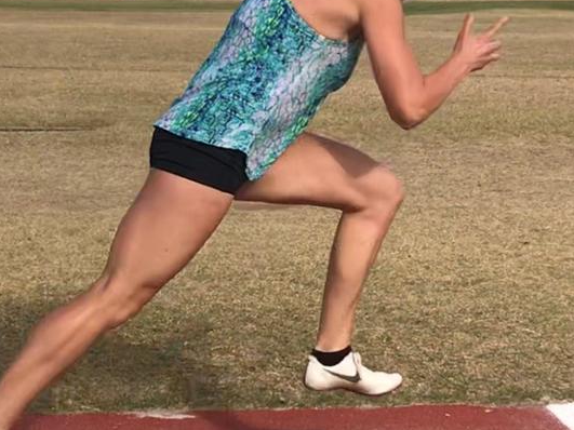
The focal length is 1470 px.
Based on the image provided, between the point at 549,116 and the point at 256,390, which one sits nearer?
the point at 256,390

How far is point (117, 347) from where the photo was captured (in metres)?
5.90

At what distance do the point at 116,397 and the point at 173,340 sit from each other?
807 mm

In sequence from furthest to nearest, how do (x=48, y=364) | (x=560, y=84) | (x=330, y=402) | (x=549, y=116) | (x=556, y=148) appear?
(x=560, y=84) → (x=549, y=116) → (x=556, y=148) → (x=330, y=402) → (x=48, y=364)

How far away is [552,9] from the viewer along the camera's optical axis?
43215mm

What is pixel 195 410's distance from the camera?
16.7 ft

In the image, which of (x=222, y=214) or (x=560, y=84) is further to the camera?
(x=560, y=84)

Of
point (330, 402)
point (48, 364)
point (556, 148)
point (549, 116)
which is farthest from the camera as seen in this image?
point (549, 116)

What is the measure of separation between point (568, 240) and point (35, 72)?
12.3 m

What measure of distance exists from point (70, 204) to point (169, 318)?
366 cm

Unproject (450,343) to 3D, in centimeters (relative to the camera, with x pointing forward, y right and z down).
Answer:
(599, 66, 52)

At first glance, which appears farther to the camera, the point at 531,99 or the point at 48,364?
the point at 531,99

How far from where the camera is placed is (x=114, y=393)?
527cm

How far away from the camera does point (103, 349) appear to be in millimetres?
5868

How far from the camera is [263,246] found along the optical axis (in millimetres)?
8134

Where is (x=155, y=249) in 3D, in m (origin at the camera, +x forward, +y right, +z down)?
(3.93, -0.35, 0.09)

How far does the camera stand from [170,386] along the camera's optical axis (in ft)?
17.6

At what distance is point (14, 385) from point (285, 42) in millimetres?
1191

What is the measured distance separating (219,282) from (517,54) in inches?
687

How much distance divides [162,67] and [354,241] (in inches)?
663

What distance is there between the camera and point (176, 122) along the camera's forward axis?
3949 millimetres

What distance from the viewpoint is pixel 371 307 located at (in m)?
6.62

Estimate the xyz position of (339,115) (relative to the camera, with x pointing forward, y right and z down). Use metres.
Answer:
(15.85, 0.57, -1.08)
